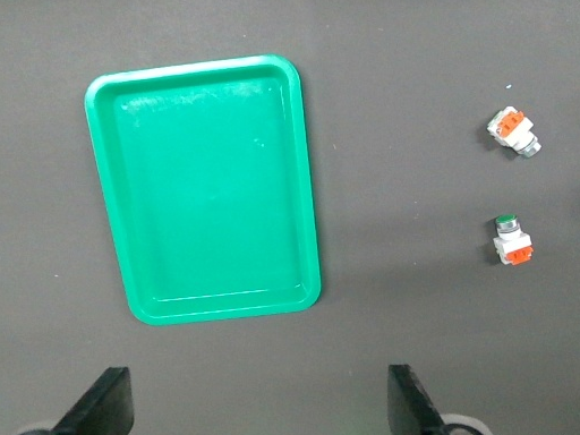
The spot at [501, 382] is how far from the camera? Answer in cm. 65.4 centimeters
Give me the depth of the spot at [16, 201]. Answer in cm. 58.8 centimeters
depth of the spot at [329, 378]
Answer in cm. 65.2 centimeters
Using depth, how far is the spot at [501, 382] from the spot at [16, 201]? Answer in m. 0.744 meters
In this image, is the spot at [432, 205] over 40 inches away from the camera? No
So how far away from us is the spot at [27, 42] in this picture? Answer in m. 0.542 meters
